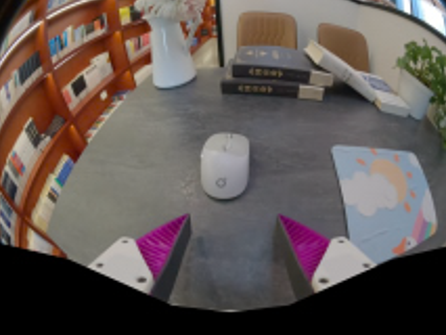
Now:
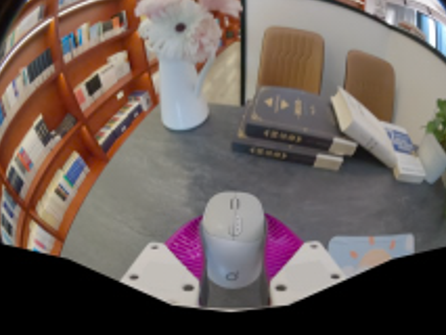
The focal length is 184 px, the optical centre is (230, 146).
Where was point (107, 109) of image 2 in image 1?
[93, 111]
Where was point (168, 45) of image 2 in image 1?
[164, 7]
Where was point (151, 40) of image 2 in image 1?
[151, 4]
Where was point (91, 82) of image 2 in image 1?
[76, 83]
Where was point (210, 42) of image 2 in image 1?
[198, 4]
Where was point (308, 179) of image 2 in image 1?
[296, 106]
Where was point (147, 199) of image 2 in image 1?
[144, 138]
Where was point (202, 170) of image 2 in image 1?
[196, 109]
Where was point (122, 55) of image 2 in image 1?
[104, 56]
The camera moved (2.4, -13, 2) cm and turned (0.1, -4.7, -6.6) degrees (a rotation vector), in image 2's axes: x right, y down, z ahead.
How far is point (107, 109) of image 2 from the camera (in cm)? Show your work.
In image 1: (93, 111)
Lens distortion: too large to triangulate
Depth ≈ 144.5 cm
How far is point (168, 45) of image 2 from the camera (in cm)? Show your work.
In image 1: (164, 7)
Lens distortion: too large to triangulate
Depth ≈ 26.9 cm
